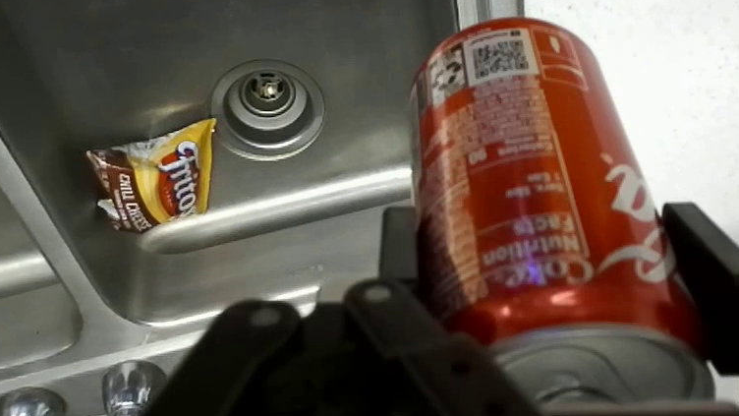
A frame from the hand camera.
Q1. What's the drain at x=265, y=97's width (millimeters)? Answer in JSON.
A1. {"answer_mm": 105}

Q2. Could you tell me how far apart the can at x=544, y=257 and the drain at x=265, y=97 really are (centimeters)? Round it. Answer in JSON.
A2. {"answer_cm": 58}

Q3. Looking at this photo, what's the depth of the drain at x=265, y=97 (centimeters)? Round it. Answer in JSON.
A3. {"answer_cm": 69}

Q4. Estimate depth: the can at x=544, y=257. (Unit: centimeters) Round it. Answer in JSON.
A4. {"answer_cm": 13}

